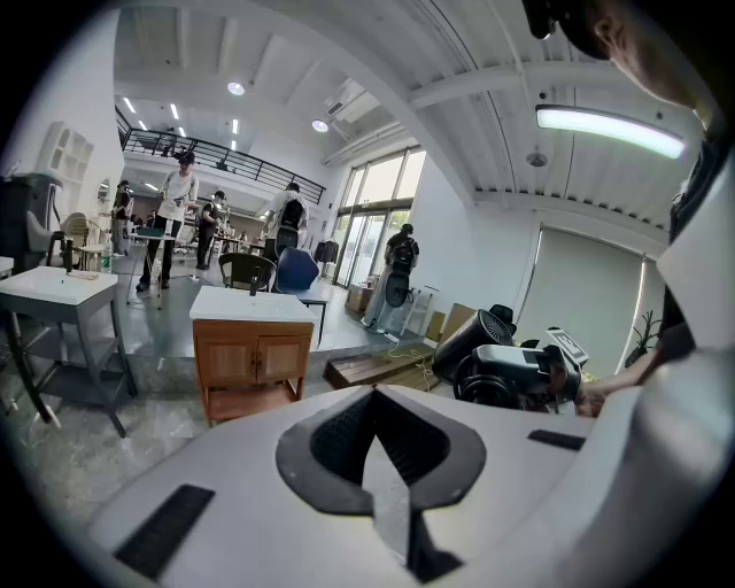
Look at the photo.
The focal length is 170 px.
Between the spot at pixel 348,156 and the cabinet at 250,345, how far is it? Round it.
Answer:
My estimate is 6.9 meters.
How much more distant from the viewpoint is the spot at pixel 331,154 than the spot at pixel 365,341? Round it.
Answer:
The spot at pixel 331,154 is farther by 3.7 meters.
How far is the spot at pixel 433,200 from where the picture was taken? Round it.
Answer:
About 3.0 meters from the camera.
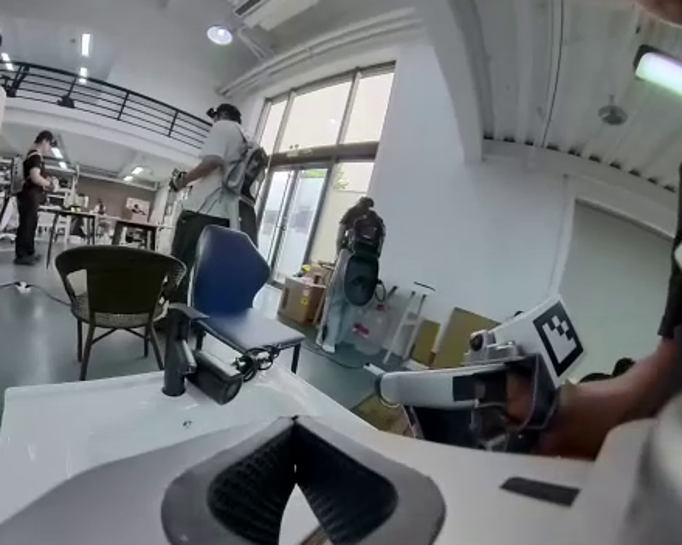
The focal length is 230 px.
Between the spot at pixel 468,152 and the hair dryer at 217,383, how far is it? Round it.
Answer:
My estimate is 3.0 meters.
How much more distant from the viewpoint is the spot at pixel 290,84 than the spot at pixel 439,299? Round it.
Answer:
The spot at pixel 290,84 is farther by 1.9 meters.
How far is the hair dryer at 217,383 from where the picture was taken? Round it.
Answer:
About 0.4 meters from the camera.
